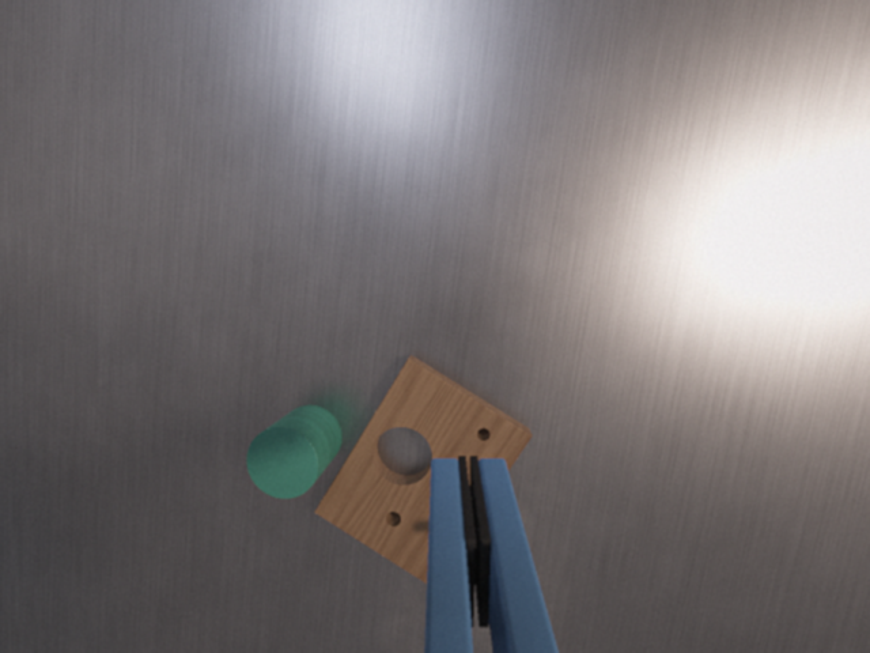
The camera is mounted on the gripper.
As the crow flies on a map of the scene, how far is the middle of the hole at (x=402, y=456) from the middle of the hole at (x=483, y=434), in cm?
3.9

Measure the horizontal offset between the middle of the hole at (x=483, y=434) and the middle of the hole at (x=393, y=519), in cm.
5.9

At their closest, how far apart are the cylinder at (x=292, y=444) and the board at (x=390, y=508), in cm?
0.5

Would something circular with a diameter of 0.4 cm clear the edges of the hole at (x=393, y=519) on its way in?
yes

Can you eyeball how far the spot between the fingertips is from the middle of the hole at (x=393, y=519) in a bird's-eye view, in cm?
7.5

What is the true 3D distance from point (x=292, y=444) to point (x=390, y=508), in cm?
5.6

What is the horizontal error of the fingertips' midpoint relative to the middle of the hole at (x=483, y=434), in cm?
2.6

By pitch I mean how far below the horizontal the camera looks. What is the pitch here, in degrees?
82

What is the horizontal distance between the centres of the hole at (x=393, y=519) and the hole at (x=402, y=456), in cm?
3.1

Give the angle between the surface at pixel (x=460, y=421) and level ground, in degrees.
0

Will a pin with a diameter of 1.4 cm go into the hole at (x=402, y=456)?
yes

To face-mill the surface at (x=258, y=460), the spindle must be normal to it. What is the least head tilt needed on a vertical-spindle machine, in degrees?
0

